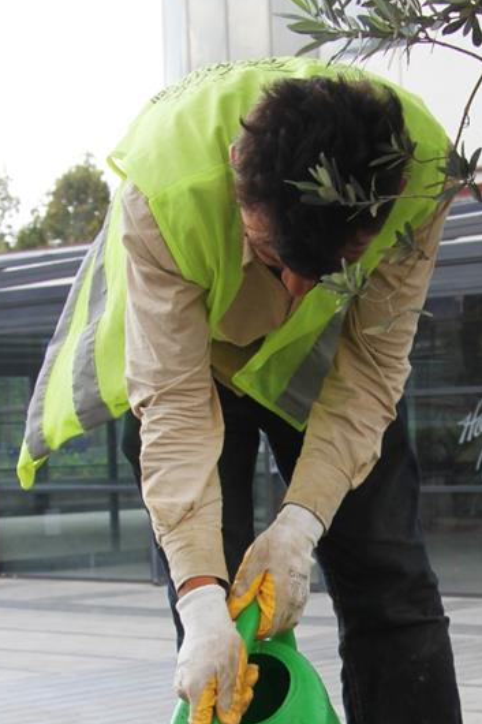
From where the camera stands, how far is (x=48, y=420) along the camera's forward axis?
330 centimetres

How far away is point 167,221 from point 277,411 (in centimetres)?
45

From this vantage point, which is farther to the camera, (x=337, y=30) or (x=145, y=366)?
(x=145, y=366)

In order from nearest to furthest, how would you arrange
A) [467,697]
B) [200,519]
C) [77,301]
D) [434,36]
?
1. [434,36]
2. [200,519]
3. [77,301]
4. [467,697]

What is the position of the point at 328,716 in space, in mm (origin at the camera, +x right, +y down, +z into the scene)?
(128, 521, 2612)

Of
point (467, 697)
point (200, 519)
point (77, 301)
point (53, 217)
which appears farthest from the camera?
point (53, 217)

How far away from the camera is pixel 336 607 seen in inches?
131

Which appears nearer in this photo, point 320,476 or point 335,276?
point 335,276

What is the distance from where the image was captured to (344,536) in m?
3.18

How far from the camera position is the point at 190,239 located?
9.27ft

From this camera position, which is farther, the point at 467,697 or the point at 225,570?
the point at 467,697

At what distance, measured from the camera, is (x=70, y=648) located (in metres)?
10.1

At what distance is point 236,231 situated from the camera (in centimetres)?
286

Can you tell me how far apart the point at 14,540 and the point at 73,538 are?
62cm

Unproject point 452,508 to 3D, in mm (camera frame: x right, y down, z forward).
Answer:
(1443, 999, 12153)

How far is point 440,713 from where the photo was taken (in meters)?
3.20

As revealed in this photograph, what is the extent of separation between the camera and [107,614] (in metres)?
11.9

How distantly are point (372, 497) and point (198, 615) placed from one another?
2.15ft

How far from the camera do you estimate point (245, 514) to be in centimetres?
323

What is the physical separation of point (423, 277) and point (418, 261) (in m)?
0.11

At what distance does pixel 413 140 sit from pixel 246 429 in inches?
34.6

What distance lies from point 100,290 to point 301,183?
121cm

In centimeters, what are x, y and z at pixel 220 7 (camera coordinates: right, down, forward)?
(-24, -427, 2211)
